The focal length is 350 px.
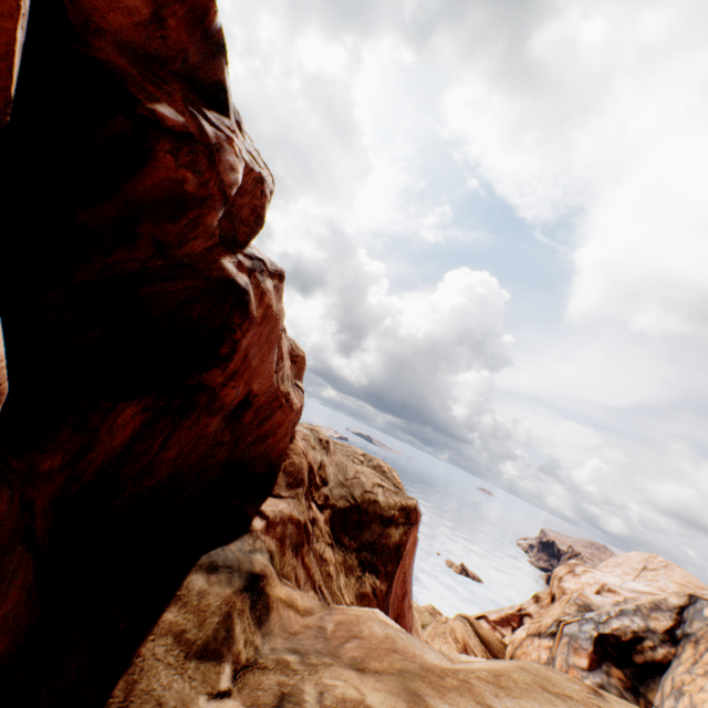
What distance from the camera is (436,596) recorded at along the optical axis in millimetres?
74438

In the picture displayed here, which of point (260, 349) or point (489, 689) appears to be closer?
point (489, 689)

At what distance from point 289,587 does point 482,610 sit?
3598 inches

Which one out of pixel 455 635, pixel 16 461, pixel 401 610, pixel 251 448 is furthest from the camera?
pixel 455 635

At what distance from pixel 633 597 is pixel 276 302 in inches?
1328

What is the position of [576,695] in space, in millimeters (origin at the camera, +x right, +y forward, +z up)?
(3500, 5559, -5359)

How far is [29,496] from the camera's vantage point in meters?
4.39

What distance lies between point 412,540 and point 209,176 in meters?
15.0

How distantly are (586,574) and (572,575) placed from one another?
1.67 meters

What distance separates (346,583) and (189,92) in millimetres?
13687

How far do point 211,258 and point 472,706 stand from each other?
8389 mm

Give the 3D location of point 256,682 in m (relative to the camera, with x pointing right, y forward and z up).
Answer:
(-1.50, 5.43, -5.03)

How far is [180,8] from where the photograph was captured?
5.26 m

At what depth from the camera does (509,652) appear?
28.8 m

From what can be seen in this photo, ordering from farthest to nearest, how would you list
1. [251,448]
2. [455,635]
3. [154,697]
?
[455,635] > [251,448] > [154,697]

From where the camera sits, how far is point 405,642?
6699 millimetres

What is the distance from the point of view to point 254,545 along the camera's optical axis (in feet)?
26.7

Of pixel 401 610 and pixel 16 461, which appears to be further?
pixel 401 610

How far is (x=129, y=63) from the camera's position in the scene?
500cm

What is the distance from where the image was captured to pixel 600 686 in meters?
18.9

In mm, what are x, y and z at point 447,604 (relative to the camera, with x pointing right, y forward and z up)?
(19310, 73125, -51759)

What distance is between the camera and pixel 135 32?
16.4 ft

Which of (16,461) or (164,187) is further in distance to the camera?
(164,187)
